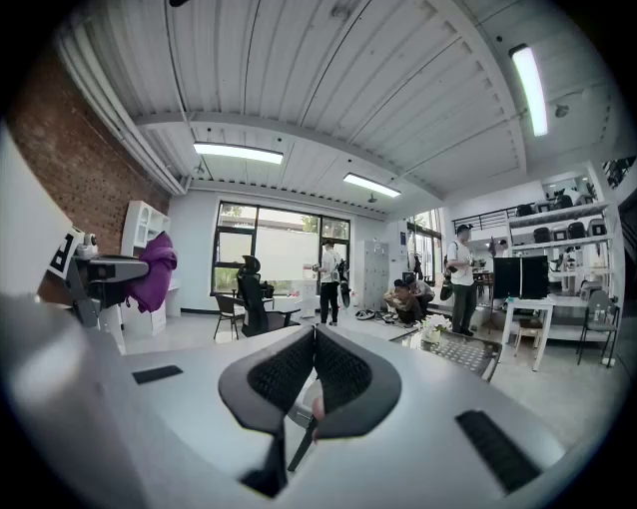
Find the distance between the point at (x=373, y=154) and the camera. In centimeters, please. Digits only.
201.0
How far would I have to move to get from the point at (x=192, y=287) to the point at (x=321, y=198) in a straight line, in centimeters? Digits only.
361.7
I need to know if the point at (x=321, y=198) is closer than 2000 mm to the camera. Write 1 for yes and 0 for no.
0
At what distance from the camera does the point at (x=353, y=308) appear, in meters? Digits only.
3.551
